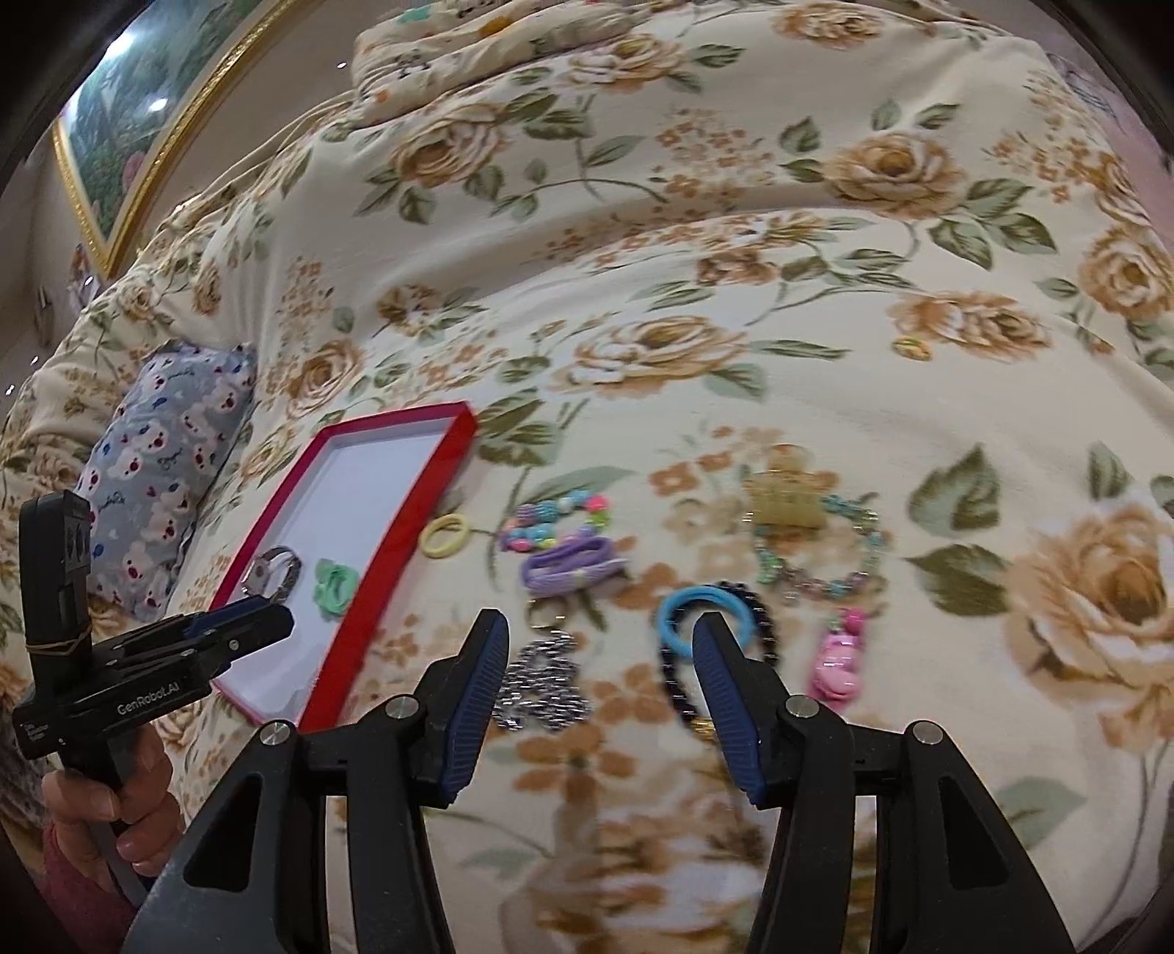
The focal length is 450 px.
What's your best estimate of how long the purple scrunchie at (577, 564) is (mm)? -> 49
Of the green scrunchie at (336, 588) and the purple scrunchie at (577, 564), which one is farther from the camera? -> green scrunchie
